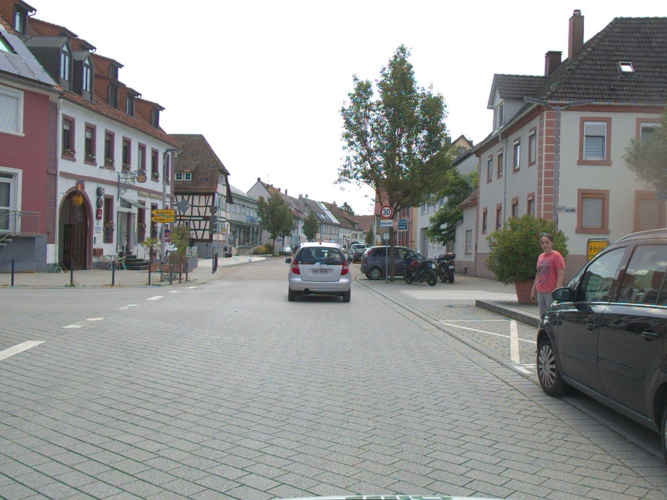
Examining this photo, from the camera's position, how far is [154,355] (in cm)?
921

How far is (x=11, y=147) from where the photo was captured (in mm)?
28941

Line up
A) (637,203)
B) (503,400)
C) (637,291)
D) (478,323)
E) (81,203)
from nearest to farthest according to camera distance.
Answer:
(637,291)
(503,400)
(478,323)
(637,203)
(81,203)

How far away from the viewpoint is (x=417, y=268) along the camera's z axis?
1104 inches

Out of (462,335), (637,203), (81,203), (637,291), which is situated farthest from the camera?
(81,203)

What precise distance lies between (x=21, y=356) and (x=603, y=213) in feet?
76.9

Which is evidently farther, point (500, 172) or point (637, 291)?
point (500, 172)

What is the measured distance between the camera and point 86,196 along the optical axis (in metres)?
34.5

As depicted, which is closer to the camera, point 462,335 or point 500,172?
point 462,335

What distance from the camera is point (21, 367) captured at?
8.40m

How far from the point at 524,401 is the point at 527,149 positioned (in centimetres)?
2446

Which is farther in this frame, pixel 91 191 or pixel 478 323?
pixel 91 191

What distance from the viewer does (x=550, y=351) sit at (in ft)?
22.5

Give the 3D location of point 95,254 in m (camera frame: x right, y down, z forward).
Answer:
(-12.32, 0.24, 35.49)

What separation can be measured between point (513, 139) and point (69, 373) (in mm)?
27285

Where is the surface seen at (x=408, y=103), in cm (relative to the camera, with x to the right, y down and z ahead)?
(331, -613, 2950)

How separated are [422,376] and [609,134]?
71.8 ft

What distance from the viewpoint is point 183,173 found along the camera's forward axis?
70.9m

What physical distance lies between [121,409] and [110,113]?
1323 inches

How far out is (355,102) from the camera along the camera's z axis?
100 ft

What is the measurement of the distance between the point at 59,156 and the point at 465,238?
24.1m

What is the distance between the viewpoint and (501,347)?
983 centimetres

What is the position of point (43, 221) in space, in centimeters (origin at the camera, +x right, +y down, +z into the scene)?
(-1290, -120, 3065)
